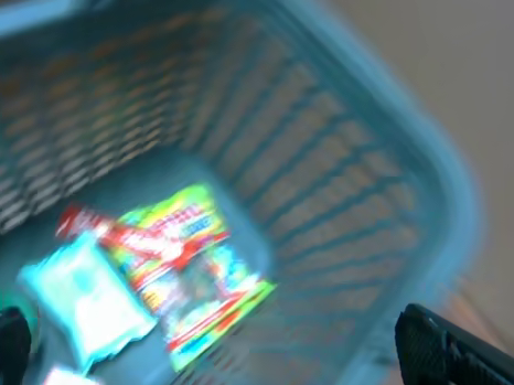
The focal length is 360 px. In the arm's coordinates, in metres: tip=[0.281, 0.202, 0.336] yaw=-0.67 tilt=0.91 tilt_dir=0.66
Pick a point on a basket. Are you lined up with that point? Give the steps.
Basket: pixel (141, 98)
Where the gripper would land if lowered straight down: (122, 348)
Error right in the image ≈ -0.015 m, after correcting for the viewing angle (in raw pixels, the point is right of the landing spot)
Error up in the image ≈ 0.233 m
Image right, in the arm's axes = (cos(yaw), sin(yaw)) = (cos(-0.67), sin(-0.67)) = (0.784, -0.621)
Image up, in the arm's axes = (-sin(yaw), cos(yaw)) = (0.621, 0.784)
Move = error right · image right + error up · image up = -0.015 · (0.784, -0.621) + 0.233 · (0.621, 0.784) = (0.133, 0.192) m
New position = tip + move = (0.281, 0.202) + (0.133, 0.192) = (0.414, 0.394) m
Length of the move = √(0.133² + 0.192²) = 0.234 m
Lined up (within 0.02 m)? 0.234 ≥ 0.02, so no
